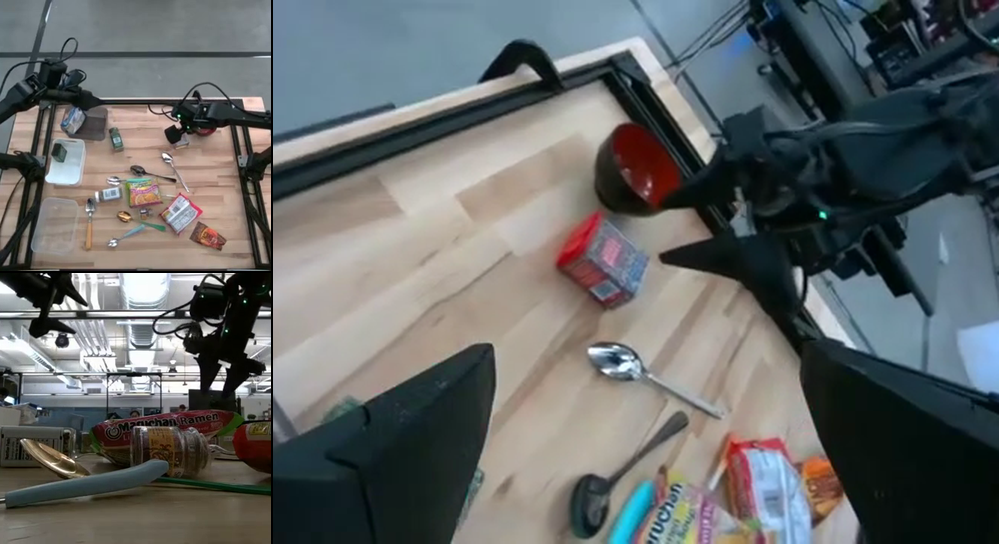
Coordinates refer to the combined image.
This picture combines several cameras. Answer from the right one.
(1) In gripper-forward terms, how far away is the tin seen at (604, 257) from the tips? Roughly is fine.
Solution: roughly 38 cm
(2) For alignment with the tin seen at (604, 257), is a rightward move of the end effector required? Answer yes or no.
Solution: no
